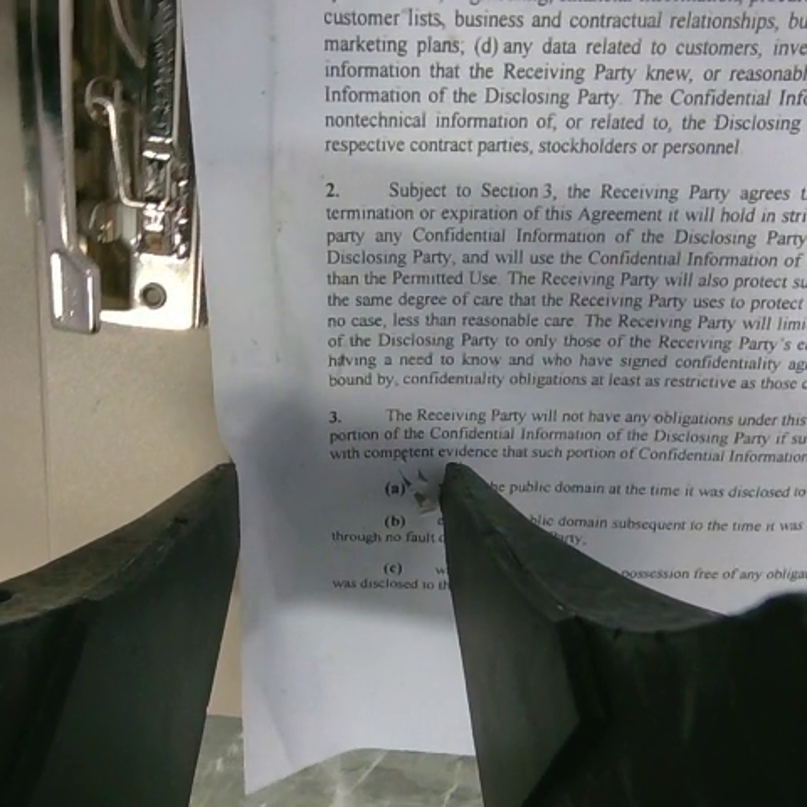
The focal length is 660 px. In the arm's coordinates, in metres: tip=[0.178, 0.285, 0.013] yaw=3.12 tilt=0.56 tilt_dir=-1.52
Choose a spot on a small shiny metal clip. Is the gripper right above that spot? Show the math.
Small shiny metal clip: at (103, 84)
Spot straight below the gripper: (341, 481)
Gap right in the picture ~ -0.044 m
Gap up in the picture ~ 0.082 m
Picture right, in the arm's axes = (cos(yaw), sin(yaw)) = (cos(3.12), sin(3.12)) = (-1.000, 0.022)
Picture up, in the arm's axes = (-sin(yaw), cos(yaw)) = (-0.022, -1.000)
Move = gap right * picture right + gap up * picture up = -0.044 * (-1.000, 0.022) + 0.082 * (-0.022, -1.000) = (0.042, -0.083) m
Target = tip + move = (0.178, 0.285) + (0.042, -0.083) = (0.220, 0.202) m
Length of the move = sqrt(0.042**2 + (-0.083)**2) = 0.093 m
Lined up (within 0.02 m)? 0.093 >= 0.02, so no
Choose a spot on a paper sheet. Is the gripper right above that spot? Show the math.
Paper sheet: at (562, 247)
Spot straight below the gripper: (341, 481)
Gap right in the picture ~ 0.045 m
Gap up in the picture ~ 0.052 m
Picture right, in the arm's axes = (cos(yaw), sin(yaw)) = (cos(3.12), sin(3.12)) = (-1.000, 0.022)
Picture up, in the arm's axes = (-sin(yaw), cos(yaw)) = (-0.022, -1.000)
Move = gap right * picture right + gap up * picture up = 0.045 * (-1.000, 0.022) + 0.052 * (-0.022, -1.000) = (-0.046, -0.051) m
Target = tip + move = (0.178, 0.285) + (-0.046, -0.051) = (0.132, 0.234) m
Length of the move = sqrt((-0.046)**2 + (-0.051)**2) = 0.069 m
Lined up (within 0.02 m)? 0.069 >= 0.02, so no
